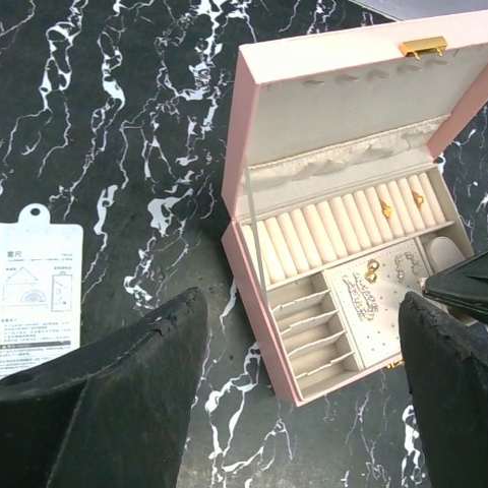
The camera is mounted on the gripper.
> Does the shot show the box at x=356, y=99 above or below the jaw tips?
above
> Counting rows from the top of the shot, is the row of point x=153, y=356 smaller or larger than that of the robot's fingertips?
larger
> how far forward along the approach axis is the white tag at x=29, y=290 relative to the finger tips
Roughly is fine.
14 cm
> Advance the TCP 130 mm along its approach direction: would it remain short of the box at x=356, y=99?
yes
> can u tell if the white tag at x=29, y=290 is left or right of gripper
left
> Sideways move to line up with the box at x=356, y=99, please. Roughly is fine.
right by 4 cm
